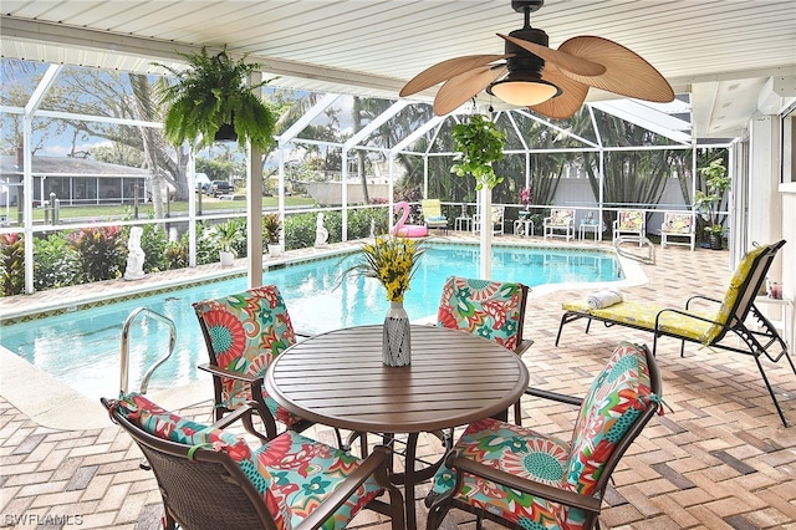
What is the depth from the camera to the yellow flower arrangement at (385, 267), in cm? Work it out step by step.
Edges: (421, 239), (389, 301)
Actual span parallel to the image plane ~ 29.1 cm
Span in the image = sqrt((421 - 389)**2 + (301 - 239)**2) = 70 px
Focal length ~ 590 px
Depth = focal length * actual span / span in the image = 590 * 29.1 / 70 = 245.3 cm
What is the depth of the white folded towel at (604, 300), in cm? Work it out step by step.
Edges: (586, 303), (623, 295)
Actual span parallel to the image plane ~ 31.2 cm
Span in the image = sqrt((623 - 586)**2 + (303 - 295)**2) = 38 px
Depth = focal length * actual span / span in the image = 590 * 31.2 / 38 = 484.4 cm
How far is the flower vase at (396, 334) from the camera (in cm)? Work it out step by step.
Edges: (396, 301), (396, 367)
Actual span parallel to the image plane ~ 27.8 cm
Span in the image = 367 - 301 = 66 px
Depth = focal length * actual span / span in the image = 590 * 27.8 / 66 = 248.5 cm
